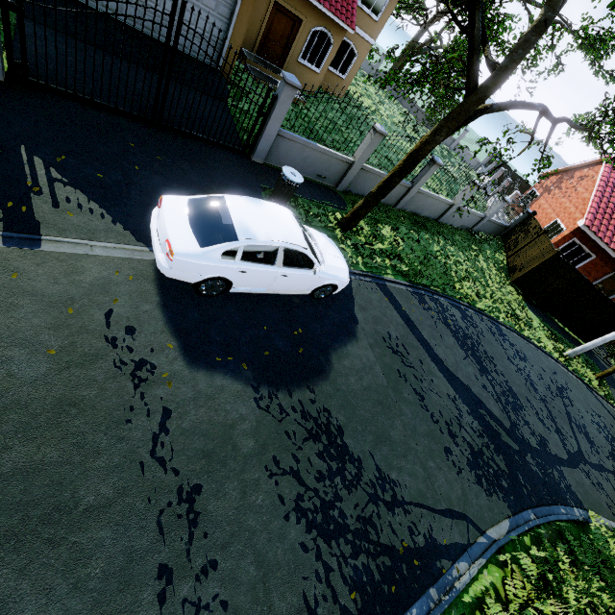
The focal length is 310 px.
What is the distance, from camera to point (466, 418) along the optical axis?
8.07 meters

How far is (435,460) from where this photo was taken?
6648 mm

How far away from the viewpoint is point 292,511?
456 centimetres

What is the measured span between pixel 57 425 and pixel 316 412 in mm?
3825

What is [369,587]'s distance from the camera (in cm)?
453

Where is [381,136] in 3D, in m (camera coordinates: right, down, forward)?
(2.53, -5.87, 10.59)

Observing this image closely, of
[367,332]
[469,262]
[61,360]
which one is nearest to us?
[61,360]

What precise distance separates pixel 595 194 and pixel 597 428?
1512 centimetres

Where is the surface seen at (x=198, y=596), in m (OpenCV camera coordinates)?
(-1.25, 3.31, 3.52)

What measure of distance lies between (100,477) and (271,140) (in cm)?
916

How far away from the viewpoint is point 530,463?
845 cm

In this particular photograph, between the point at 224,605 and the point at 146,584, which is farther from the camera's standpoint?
the point at 224,605

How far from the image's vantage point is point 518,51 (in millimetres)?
6969

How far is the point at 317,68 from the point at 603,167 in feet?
64.0

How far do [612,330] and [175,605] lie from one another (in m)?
22.4

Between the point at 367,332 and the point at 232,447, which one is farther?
the point at 367,332

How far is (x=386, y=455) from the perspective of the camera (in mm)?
6035

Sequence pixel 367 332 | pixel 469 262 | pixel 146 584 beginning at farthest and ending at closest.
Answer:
pixel 469 262 → pixel 367 332 → pixel 146 584

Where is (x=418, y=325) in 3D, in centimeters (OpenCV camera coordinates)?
(343, 55, 949)

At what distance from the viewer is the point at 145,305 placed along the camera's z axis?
5.19 metres

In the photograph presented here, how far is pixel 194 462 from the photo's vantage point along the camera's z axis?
4.25 m

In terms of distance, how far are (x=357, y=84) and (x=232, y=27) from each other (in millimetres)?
20638

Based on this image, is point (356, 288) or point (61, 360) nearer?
point (61, 360)
